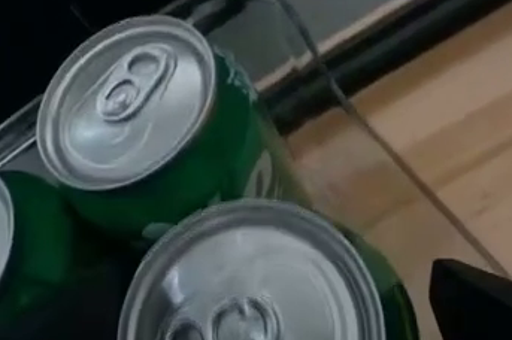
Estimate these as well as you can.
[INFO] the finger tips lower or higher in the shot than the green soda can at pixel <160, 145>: lower
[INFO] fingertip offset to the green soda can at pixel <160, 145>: left by 2.7 cm, up by 2.8 cm, forward by 1.8 cm
